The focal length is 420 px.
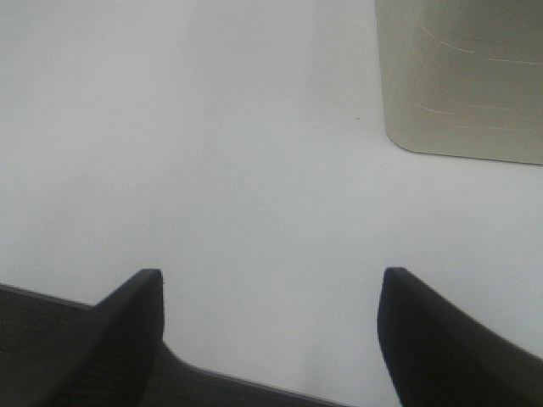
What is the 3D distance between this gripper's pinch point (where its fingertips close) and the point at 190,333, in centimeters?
23.3

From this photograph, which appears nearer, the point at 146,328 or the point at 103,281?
the point at 146,328

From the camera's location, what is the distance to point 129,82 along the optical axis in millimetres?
468

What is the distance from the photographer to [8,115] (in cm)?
43.4

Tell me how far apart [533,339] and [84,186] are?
40.4cm

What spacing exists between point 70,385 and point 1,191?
385 millimetres

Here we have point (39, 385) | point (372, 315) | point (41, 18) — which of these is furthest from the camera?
point (41, 18)

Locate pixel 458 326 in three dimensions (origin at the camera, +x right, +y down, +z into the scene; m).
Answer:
(0.038, 0.028, 0.086)

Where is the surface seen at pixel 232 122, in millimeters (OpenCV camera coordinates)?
(-41, -70, 445)

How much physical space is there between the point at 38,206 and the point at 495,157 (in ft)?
1.434

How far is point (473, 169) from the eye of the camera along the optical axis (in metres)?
0.430

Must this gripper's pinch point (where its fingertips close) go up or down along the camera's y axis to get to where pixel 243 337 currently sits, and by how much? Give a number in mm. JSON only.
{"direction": "down", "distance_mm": 84}

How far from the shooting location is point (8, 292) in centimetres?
33.6

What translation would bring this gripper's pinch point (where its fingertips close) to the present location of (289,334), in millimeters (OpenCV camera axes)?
(14, 83, 213)

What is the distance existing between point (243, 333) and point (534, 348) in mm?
230

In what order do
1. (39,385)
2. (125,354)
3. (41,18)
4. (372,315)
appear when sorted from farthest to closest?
(41,18) > (372,315) > (125,354) > (39,385)

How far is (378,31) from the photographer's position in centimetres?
52.8

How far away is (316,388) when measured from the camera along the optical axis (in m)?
0.314

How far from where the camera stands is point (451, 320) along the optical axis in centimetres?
8.8

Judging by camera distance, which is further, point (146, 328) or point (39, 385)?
point (146, 328)

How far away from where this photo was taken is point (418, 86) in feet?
1.193

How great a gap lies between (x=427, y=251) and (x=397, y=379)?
11.43 inches

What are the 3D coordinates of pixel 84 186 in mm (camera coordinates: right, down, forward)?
(-173, -3, 394)

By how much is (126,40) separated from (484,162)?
0.421m

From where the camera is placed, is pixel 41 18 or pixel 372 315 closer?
pixel 372 315

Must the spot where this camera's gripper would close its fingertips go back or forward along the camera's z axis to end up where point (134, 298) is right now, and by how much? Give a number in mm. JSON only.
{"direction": "back", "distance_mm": 24}

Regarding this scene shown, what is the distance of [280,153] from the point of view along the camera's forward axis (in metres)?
0.428
